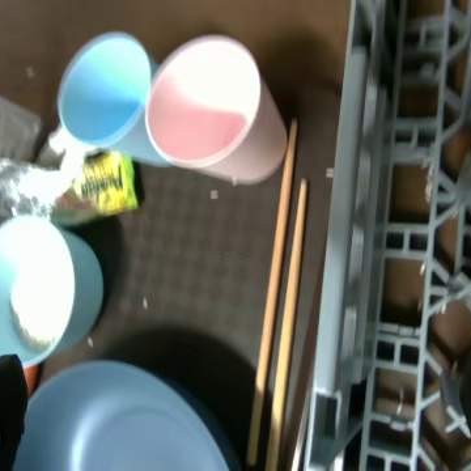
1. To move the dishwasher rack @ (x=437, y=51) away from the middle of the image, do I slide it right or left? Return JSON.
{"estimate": "right"}
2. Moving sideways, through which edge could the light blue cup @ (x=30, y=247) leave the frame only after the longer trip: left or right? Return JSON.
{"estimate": "right"}
